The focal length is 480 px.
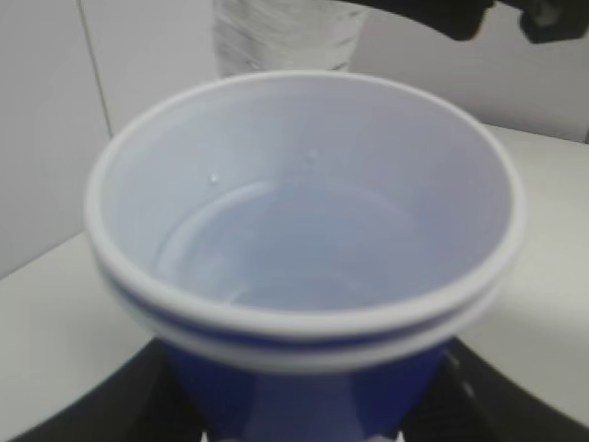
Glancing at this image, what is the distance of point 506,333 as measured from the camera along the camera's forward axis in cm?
33.2

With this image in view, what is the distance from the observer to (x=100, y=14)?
0.38 metres

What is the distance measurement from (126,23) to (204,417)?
395 mm

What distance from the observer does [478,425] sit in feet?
0.23

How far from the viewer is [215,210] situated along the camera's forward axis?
11.6 centimetres

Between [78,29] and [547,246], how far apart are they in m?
0.42

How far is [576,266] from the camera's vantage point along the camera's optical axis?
0.40 m

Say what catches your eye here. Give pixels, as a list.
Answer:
- little water (274, 271)

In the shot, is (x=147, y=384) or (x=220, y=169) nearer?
(x=147, y=384)

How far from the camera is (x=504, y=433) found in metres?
0.07

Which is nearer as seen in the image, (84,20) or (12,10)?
(12,10)

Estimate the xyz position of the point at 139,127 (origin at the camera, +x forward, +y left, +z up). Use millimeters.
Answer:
(97, 31, 19)

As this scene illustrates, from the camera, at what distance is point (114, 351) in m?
0.31

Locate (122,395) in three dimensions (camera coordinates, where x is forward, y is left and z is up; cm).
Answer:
(7.9, 2.7, -2.8)

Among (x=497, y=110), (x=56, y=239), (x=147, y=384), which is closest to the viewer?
(x=147, y=384)

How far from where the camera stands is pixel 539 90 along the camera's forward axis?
1.840 ft

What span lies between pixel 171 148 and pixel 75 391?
236 millimetres
